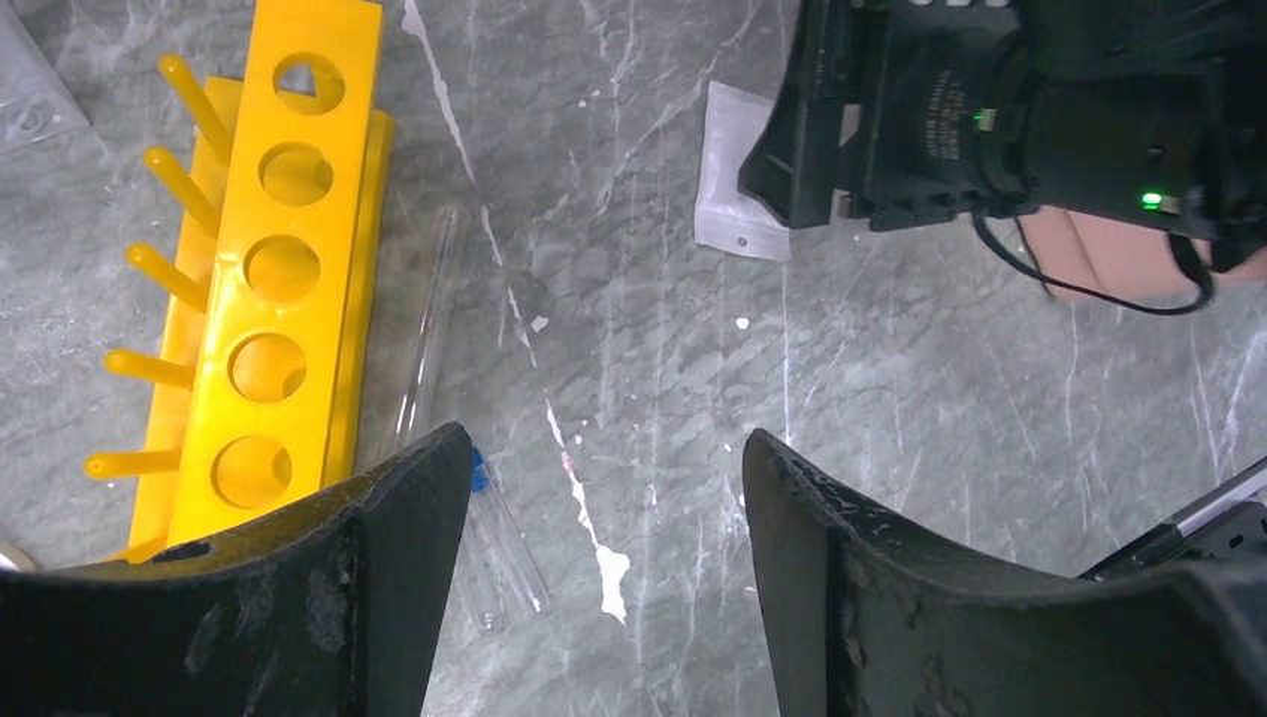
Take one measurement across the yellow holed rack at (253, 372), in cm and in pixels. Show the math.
Physical size ≈ 9.1 cm
Opposite edges: (134, 267), (371, 296)
Apparent size = sqrt((371 - 134)^2 + (296 - 267)^2) = 239 px
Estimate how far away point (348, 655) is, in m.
0.085
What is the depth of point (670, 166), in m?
0.354
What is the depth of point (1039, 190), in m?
0.210
